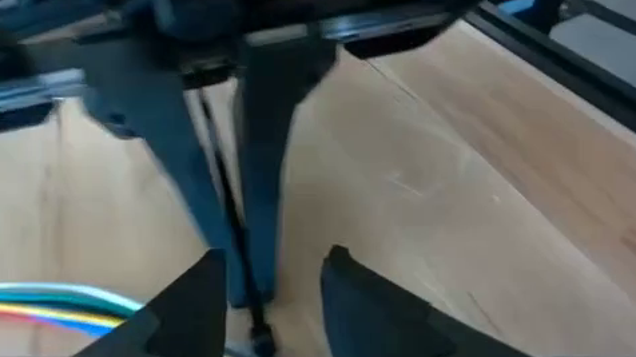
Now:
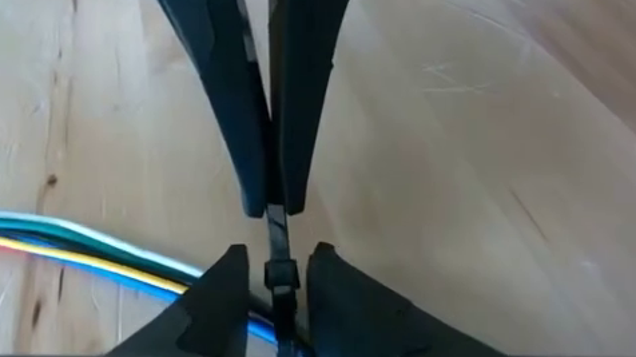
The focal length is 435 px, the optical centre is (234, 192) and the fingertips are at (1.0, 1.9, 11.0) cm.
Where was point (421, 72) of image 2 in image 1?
[380, 181]
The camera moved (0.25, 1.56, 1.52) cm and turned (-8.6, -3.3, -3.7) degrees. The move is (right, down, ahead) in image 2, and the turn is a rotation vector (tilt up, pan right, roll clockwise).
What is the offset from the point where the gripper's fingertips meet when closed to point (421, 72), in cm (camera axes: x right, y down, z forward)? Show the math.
Match in image 1: (380, 181)
Lens distortion: small
Without the rotation = (380, 181) rotated by (8.6, 3.3, 3.7) degrees = (413, 125)
Parallax in y = 125 − 72 = 53 px
Pixels from centre = 125 − 192 = -67 px
Depth = (focal length × move down − pixels from centre × move ahead) ÷ parallax = (435 × 1.56 − (-67) × 1.52) ÷ 53 = (678.6 − (-101.84)) ÷ 53 = 780.44 ÷ 53 = 14.7 cm
Right of the camera = (x − centre x) × depth ÷ focal length = (421 − 234) × 14.7 ÷ 435 = 6.3 cm
Down from the camera = (y − centre y) × depth ÷ focal length = (72 − 192) × 14.7 ÷ 435 = -4.1 cm
From the fingertips = (right, down, depth) − fingertips = (6.3, -4.1, 14.7) − (1.0, 1.9, 11.0) = (5.3, -6.0, 3.7) cm
Would the fingertips close on that exact spot? no
